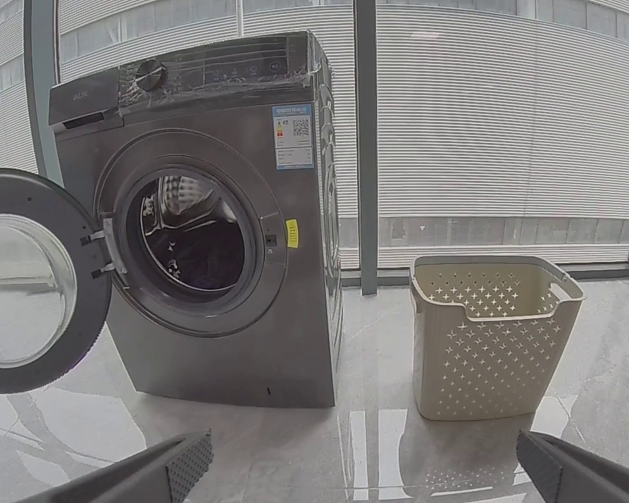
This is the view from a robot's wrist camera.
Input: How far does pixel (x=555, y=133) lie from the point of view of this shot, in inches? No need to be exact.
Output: 44
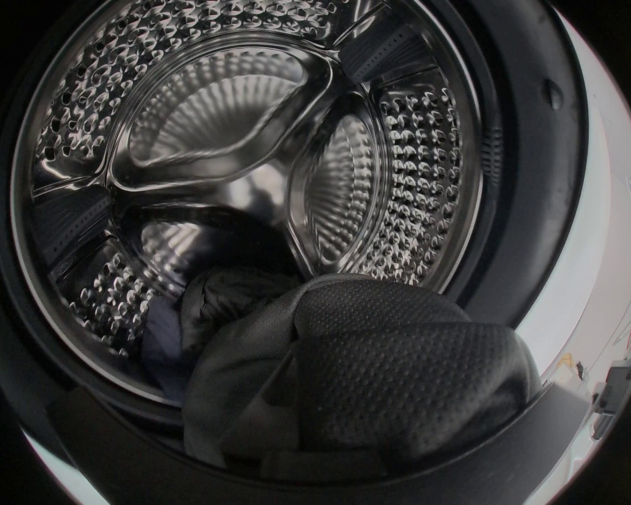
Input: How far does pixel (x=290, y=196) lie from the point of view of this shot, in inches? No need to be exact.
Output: 9
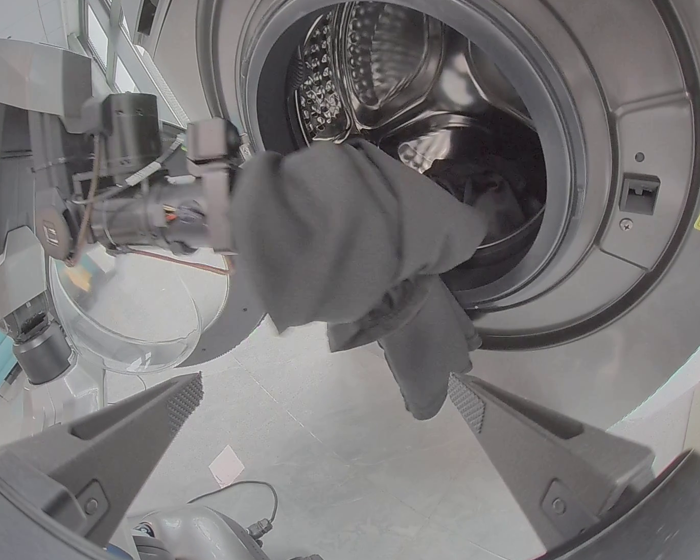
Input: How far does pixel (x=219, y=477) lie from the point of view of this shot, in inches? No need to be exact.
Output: 21
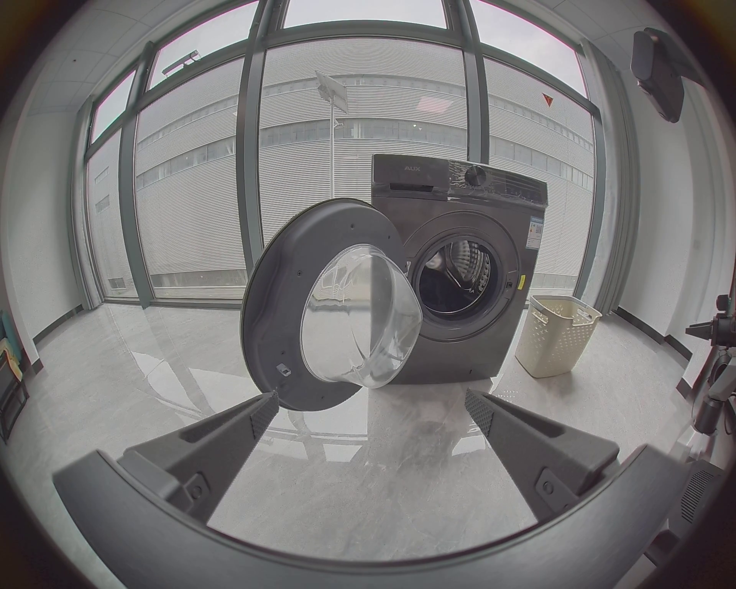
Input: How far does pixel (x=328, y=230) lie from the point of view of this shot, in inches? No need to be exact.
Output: 11
